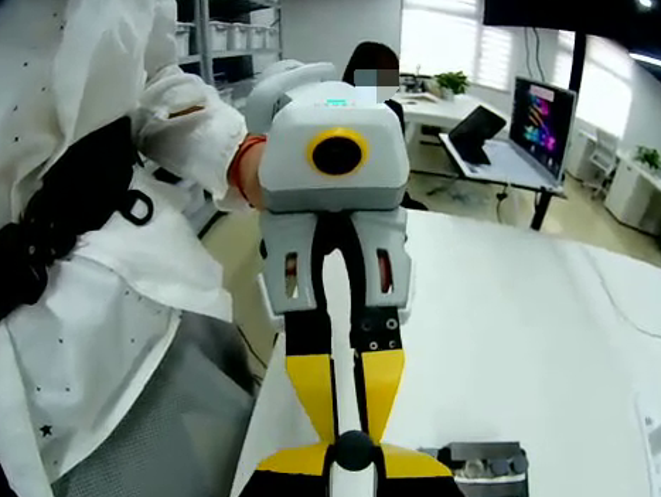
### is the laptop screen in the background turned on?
Yes, the laptop screen is lit up with a colorful image.

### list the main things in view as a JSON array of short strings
["grey and white gripper device with yellow and black jaws", "white table", "small dark tray with round items", "person in white clothing", "person with dark hair in the background", "laptop", "dark tablet-like screen", "green plants", "metal shelving with bins", "office chair", "windows with blinds"]

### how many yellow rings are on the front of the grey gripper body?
There is one yellow ring, around a dark round center.

### How much extra depth does pixel x=210, y=339 have over the point at pixel x=354, y=452? Use millimeters.
214

